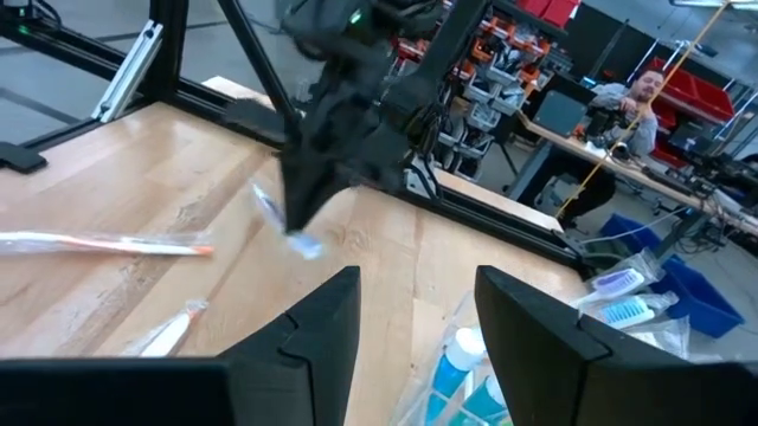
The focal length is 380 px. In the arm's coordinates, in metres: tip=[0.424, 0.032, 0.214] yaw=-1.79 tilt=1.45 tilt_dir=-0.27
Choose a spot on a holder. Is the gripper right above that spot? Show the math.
Holder: pixel (475, 373)
Where the gripper would land: below the picture
Error right in the picture ≈ 0.120 m
Error up in the picture ≈ 0.111 m
Picture right, in the arm's axes = (cos(yaw), sin(yaw)) = (cos(-1.79), sin(-1.79)) = (-0.217, -0.976)
Picture up, in the arm's axes = (-sin(yaw), cos(yaw)) = (0.976, -0.217)
Move = error right × picture right + error up × picture up = 0.120 × (-0.217, -0.976) + 0.111 × (0.976, -0.217) = (0.082, -0.141) m
New position = tip + move = (0.424, 0.032) + (0.082, -0.141) = (0.506, -0.109) m
Length of the move = √(0.082² + (-0.141)²) = 0.163 m
Lined up (within 0.02 m)? 0.163 ≥ 0.02, so no
